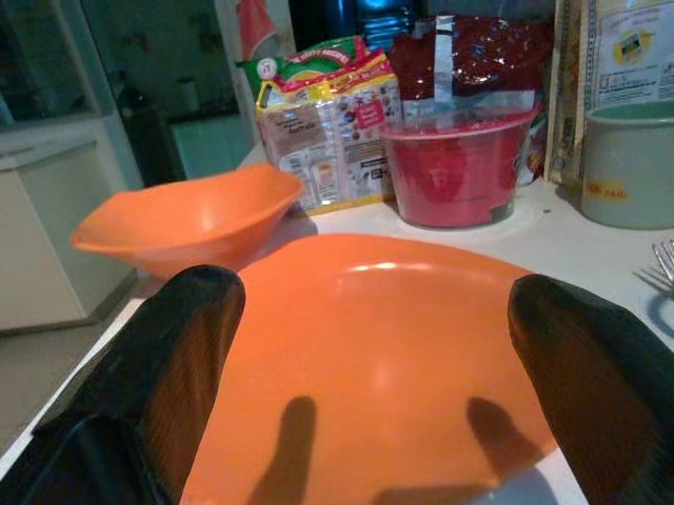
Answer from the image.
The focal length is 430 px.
What's the camera's distance to pixel (318, 254) (m)?
=> 0.328 metres.
What's the depth of pixel (444, 159) in this frame (m)?
=> 0.342 metres.
Depth of pixel (603, 326) from the viewer (m)?
=> 0.070 metres.
Checking: how far is pixel (578, 322) from my camera right now (m)?
=> 0.074 metres.
